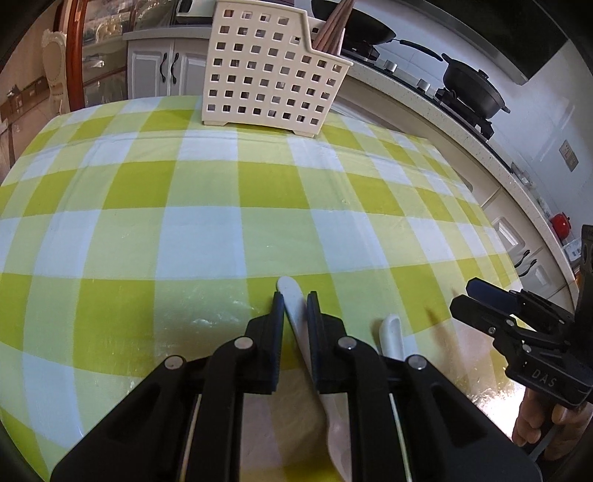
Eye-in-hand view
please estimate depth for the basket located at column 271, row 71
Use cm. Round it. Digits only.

18

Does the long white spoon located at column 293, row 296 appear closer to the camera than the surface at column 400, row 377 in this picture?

no

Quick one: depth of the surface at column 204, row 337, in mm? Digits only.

108

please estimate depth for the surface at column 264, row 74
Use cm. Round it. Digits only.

18

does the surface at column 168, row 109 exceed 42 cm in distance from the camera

no

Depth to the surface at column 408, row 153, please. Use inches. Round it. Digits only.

14

